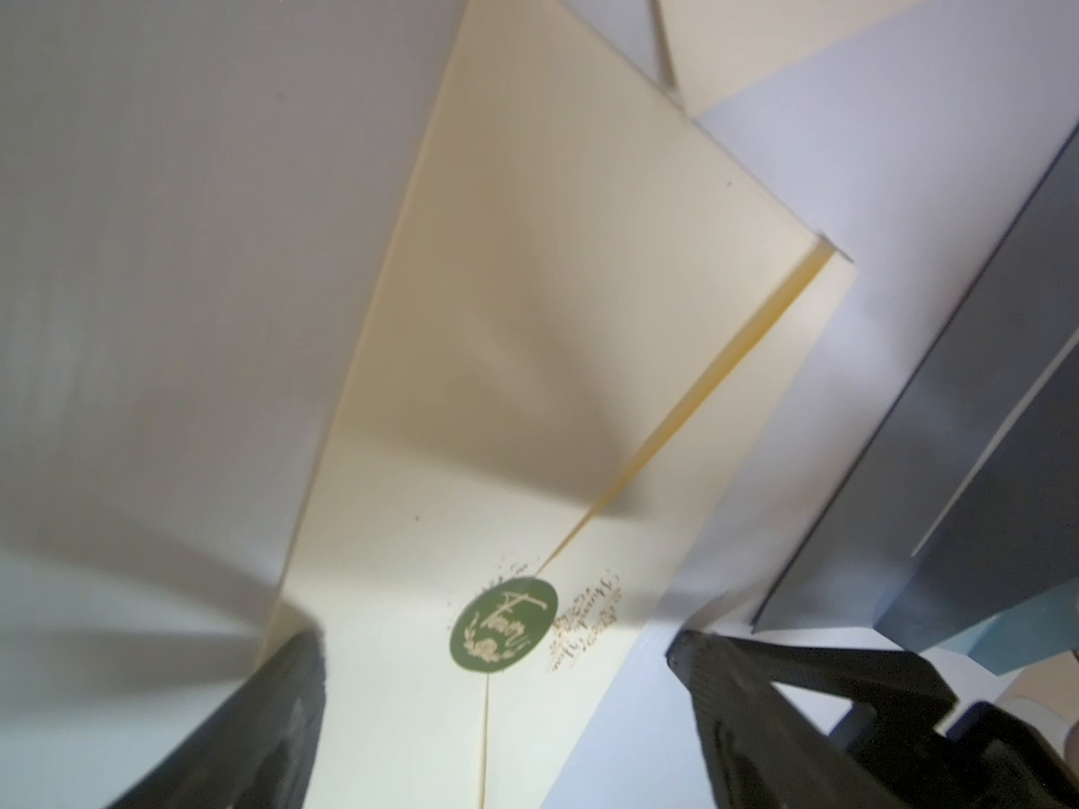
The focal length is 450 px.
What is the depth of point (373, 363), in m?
0.078
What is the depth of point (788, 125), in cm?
8.8
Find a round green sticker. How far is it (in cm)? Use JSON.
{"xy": [504, 621], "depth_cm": 11.8}
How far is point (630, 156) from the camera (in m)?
0.079
